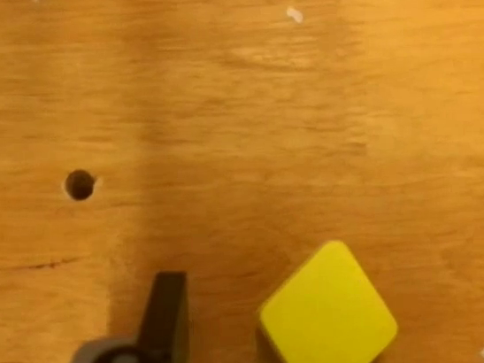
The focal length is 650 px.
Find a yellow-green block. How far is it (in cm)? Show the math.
Position in the image: (328, 322)
Edge pixels: (285, 362), (370, 282)
Apparent size = √((370 − 285)² + (362 − 282)²) = 117 px
Physical size ≈ 3.2 cm
Depth = focal length × physical size / apparent size = 650 × 3.2 / 117 = 17.8 cm
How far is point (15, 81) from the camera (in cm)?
21.1
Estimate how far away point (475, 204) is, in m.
0.197
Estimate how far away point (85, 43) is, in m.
0.211
